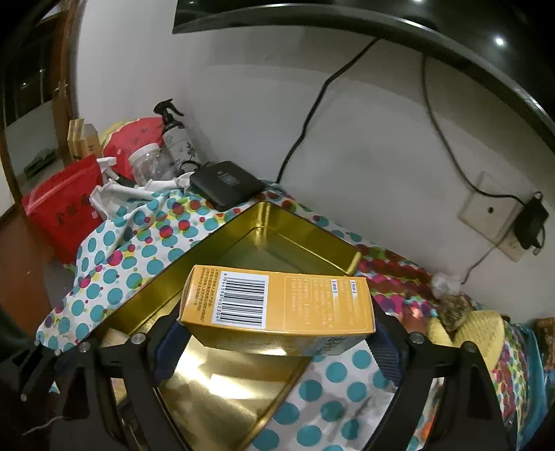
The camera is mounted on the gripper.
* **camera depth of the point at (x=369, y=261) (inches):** 12.2
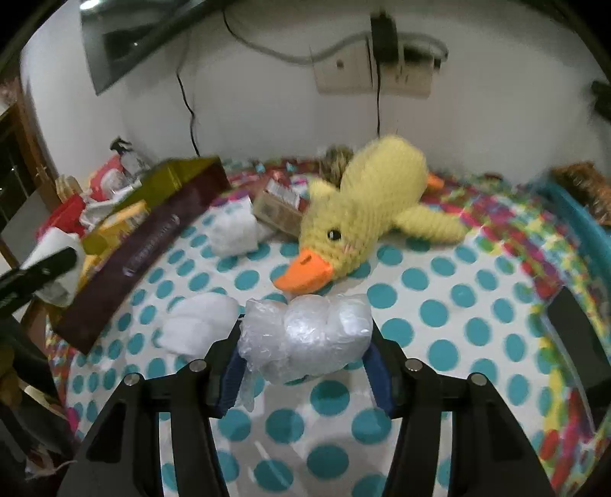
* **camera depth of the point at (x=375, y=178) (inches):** 7.4
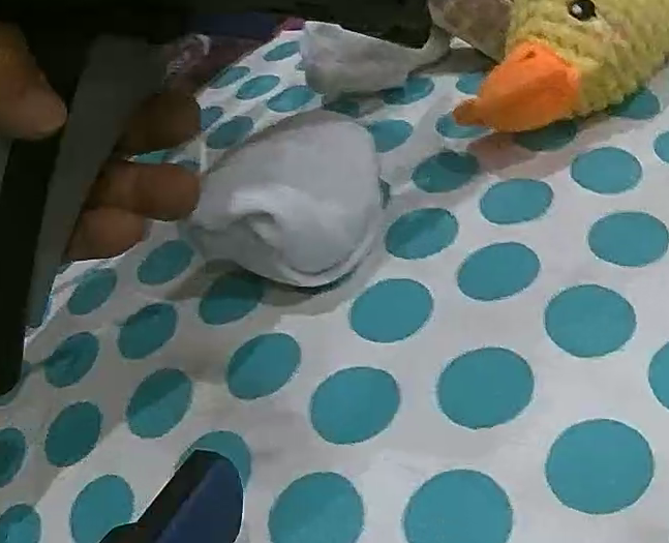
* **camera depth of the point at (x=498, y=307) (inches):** 6.8
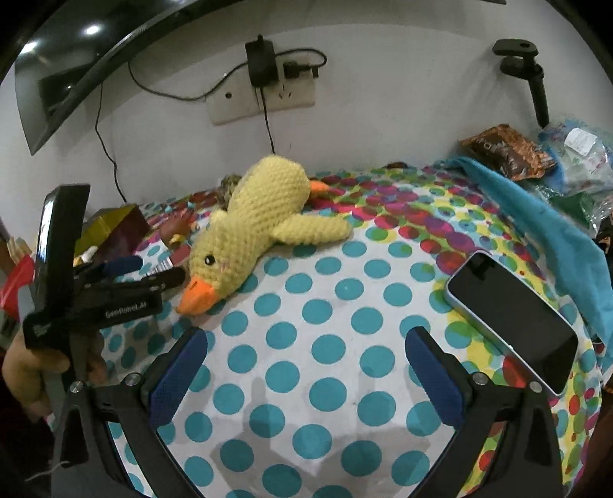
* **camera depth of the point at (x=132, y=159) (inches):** 14.3
